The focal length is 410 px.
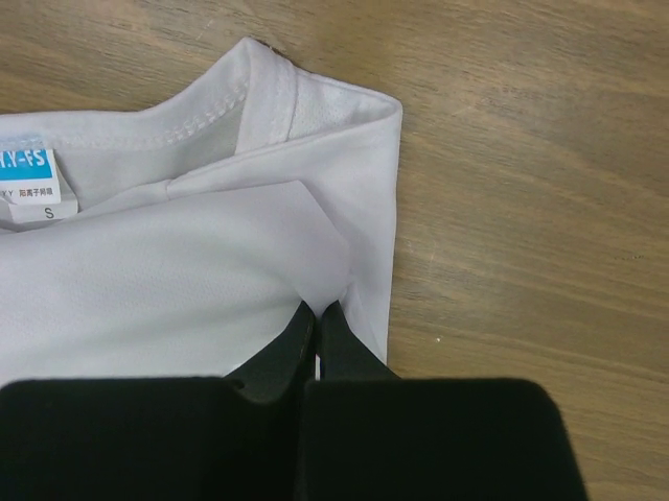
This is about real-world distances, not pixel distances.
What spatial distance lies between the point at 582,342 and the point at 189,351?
6.20 inches

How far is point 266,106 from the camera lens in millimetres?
125

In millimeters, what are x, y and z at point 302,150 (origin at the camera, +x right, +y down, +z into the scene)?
(-11, -32, 130)

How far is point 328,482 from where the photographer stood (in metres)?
0.029

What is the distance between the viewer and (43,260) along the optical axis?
0.452 ft

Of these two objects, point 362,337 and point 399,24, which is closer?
point 399,24

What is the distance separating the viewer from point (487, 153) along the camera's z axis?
0.450 ft

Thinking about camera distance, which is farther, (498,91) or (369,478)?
(498,91)

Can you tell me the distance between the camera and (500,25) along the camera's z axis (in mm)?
121

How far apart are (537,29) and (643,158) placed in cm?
5.7

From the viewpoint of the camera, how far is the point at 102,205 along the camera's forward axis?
0.138 meters

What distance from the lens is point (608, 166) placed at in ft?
0.453

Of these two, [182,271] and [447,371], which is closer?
[182,271]

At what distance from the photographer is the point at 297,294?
0.480 ft

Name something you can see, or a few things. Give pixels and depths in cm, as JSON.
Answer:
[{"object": "white t-shirt", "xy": [157, 282], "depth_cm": 14.0}, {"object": "neck label", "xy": [31, 172], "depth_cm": 13.2}]

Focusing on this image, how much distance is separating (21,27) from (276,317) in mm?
121

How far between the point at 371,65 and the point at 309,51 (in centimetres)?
1.9

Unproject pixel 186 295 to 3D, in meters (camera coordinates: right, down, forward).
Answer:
(-0.052, 0.015, 0.143)
